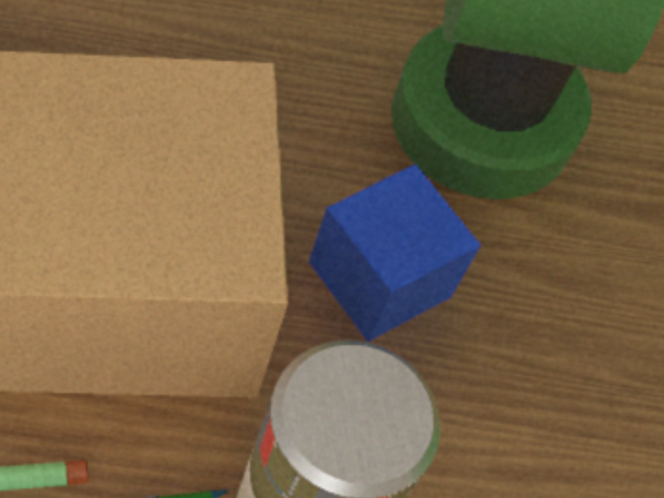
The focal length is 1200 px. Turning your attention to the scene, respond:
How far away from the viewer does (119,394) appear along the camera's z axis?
1.882ft

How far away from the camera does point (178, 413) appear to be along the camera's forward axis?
1.888 ft

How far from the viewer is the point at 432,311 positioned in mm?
633

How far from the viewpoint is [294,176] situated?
66.2cm

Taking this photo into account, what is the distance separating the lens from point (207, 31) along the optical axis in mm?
704

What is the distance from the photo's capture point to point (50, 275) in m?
0.492

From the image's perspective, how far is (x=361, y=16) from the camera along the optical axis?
28.79 inches

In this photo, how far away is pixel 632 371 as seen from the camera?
0.636 meters

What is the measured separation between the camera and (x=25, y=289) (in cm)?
48.6
